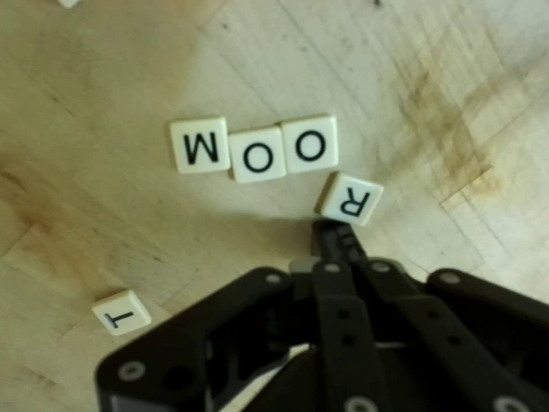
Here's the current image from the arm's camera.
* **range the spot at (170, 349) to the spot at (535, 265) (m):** 0.171
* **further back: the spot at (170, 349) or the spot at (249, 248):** spot at (249, 248)
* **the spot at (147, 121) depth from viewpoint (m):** 0.141
